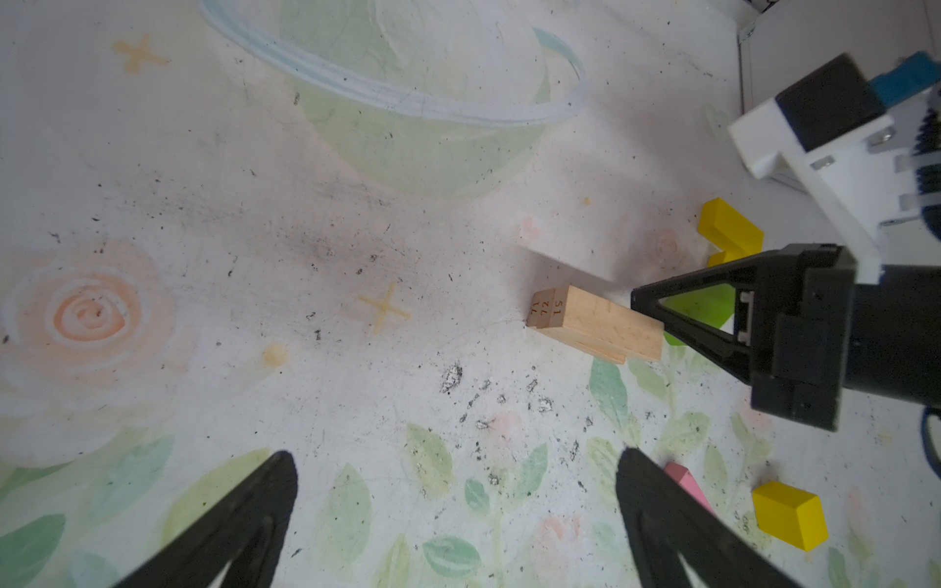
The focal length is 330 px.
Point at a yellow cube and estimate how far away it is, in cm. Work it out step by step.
Position in the image: (789, 509)
Endpoints: (779, 538), (800, 490)
Apparent size = √((800 − 779)² + (538 − 490)²) = 52 px
Physical size ≈ 3.9 cm
Distance from the camera = focal length × physical size / apparent size = 330 × 3.9 / 52 = 24.8 cm
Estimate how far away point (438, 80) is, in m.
0.239
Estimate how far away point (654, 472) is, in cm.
8.1
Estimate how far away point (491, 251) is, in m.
0.232
